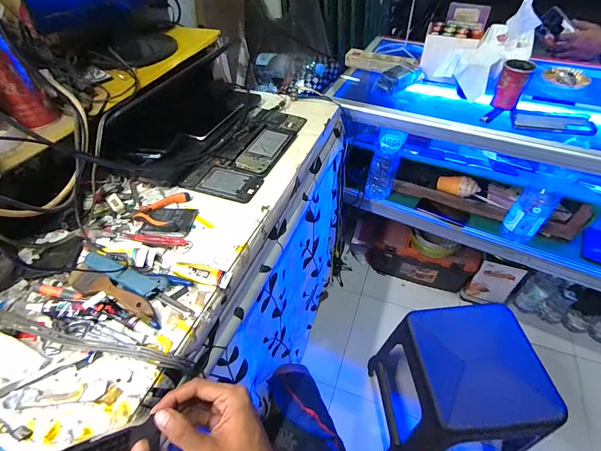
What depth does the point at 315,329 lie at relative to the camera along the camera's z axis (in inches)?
51.12

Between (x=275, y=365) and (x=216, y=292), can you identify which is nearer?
(x=216, y=292)

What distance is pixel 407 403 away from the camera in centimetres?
108.3

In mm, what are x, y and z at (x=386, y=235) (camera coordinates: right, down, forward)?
(367, 44, 1333)

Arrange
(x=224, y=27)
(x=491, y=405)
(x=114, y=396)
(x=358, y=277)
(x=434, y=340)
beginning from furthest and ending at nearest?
(x=358, y=277) → (x=224, y=27) → (x=434, y=340) → (x=491, y=405) → (x=114, y=396)

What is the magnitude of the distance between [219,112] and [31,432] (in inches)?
30.36

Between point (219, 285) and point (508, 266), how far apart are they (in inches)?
43.25

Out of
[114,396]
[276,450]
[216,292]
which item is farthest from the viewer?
[276,450]

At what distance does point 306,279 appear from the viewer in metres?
0.886

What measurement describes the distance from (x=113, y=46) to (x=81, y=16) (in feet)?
0.287

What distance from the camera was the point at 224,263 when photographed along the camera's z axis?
481mm

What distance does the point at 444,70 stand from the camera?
32.51 inches

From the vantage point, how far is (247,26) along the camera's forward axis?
134.9cm

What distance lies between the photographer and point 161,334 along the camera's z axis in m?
0.412

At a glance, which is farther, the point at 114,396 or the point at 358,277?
the point at 358,277

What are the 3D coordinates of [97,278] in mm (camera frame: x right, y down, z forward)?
(-302, 79, 465)

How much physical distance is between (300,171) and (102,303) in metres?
0.414

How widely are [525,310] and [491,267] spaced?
32.1 cm

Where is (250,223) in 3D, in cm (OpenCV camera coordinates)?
(-8.4, -0.3, 53.0)

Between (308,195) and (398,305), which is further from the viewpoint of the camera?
(398,305)

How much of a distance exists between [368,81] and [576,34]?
689 mm

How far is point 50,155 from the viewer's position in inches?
26.05

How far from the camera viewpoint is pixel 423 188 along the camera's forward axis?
1.080m
